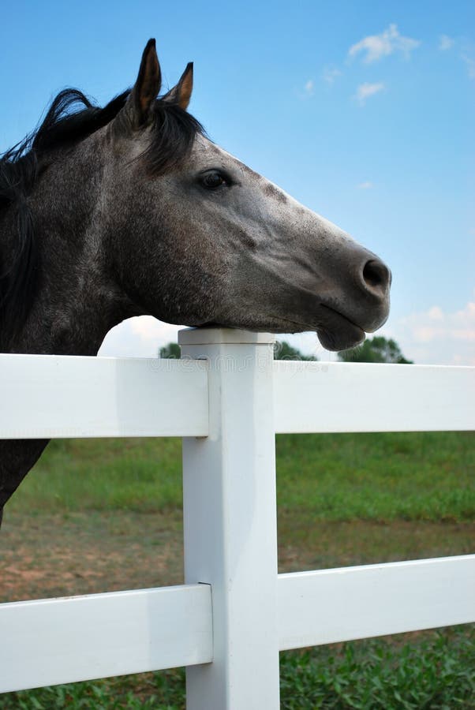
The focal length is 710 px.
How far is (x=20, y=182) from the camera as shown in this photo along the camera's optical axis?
208cm

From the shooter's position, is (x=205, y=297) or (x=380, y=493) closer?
(x=205, y=297)

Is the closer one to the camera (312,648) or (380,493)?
(312,648)

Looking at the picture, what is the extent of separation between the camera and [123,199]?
191 cm

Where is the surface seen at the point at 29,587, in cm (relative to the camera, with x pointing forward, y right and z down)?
(495, -145, 162)

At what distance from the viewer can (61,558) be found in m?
5.78

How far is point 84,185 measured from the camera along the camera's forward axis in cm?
200

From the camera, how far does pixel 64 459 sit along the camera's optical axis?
9750mm

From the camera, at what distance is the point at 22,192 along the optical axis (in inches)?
80.7

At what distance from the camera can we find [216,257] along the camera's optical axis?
5.89 ft

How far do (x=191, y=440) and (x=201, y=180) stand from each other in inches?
27.2

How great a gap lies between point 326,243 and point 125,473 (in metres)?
7.48

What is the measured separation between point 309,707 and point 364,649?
1020mm

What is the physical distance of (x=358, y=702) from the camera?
2924 millimetres

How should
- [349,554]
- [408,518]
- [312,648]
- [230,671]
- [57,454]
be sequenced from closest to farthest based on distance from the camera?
1. [230,671]
2. [312,648]
3. [349,554]
4. [408,518]
5. [57,454]

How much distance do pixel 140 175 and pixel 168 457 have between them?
7.72 m

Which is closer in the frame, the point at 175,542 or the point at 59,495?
the point at 175,542

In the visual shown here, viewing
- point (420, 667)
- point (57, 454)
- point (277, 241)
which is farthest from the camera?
point (57, 454)

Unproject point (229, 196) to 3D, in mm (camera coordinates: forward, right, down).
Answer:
(1843, -21, -412)

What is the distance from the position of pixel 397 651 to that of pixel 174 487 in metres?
4.35

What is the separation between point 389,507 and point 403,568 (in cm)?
548

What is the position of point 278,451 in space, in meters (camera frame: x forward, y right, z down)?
(9.56, 0.56, 1.30)

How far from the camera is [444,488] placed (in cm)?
809
